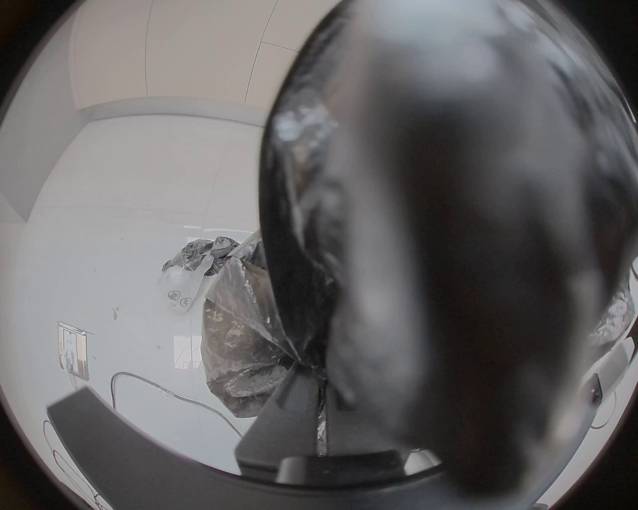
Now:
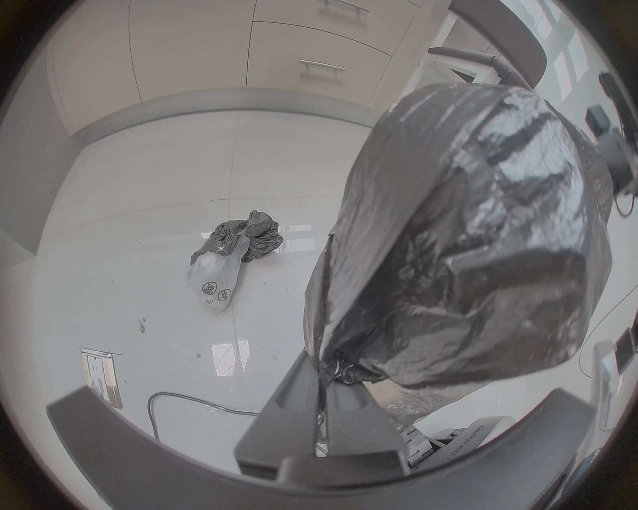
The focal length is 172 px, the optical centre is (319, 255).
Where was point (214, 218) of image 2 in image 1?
[190, 228]
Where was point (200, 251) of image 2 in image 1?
[171, 262]
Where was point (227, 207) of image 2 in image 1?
[202, 222]
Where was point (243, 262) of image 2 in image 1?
[206, 275]
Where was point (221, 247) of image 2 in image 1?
[187, 264]
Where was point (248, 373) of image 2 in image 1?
[197, 368]
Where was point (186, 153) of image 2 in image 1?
[177, 159]
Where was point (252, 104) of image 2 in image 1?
[249, 118]
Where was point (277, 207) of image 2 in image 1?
[245, 229]
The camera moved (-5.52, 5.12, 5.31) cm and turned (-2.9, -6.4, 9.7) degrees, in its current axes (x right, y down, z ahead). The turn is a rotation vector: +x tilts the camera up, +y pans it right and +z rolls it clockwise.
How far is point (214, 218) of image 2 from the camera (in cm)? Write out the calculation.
Match in image 1: (190, 228)
Lens distortion: too large to triangulate
Depth by eye ≈ 33.3 cm
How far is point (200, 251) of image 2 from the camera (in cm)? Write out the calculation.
Match in image 1: (171, 262)
Lens distortion: too large to triangulate
Depth by eye ≈ 24.2 cm
